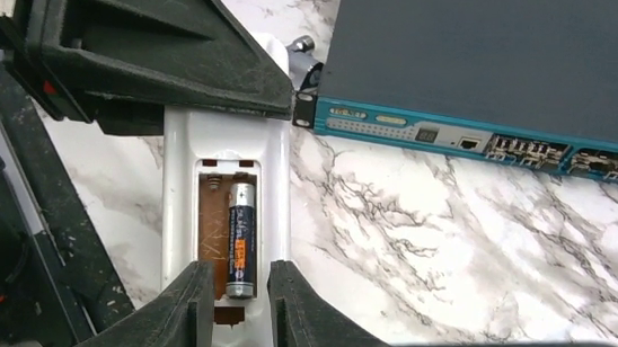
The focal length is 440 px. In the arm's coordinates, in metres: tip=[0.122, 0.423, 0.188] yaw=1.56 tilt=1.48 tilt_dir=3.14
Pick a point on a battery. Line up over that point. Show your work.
Battery: at (240, 263)
Where the gripper would land: (242, 278)
Offset right in the picture: about 0.000 m
Offset up in the picture: about 0.005 m
Picture right, in the arm's axes = (cos(yaw), sin(yaw)) = (cos(1.56), sin(1.56)) = (0.011, 1.000)
Picture up, in the arm's axes = (-sin(yaw), cos(yaw)) = (-1.000, 0.011)
Move = offset right * picture right + offset up * picture up = 0.000 * (0.011, 1.000) + 0.005 * (-1.000, 0.011) = (-0.005, 0.000) m
Goal = tip + move = (0.122, 0.423) + (-0.005, 0.000) = (0.117, 0.423) m
Length of the move = sqrt((-0.005)^2 + 0.000^2) = 0.005 m
Lined up already (within 0.02 m)? 0.005 < 0.02, so yes
